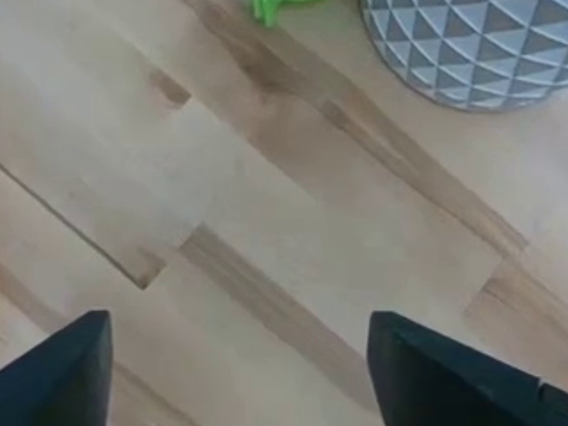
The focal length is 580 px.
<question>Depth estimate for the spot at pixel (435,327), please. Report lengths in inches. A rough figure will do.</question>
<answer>About 12 inches.</answer>
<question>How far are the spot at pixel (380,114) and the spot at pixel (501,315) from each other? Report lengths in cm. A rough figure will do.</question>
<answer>About 12 centimetres.</answer>
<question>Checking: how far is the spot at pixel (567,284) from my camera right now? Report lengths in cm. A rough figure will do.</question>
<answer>About 32 centimetres.</answer>
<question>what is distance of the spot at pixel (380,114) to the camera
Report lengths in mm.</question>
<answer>About 305 millimetres.</answer>
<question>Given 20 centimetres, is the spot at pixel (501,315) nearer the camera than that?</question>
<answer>Nope.</answer>
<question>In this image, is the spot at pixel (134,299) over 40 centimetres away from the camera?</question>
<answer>Nope.</answer>
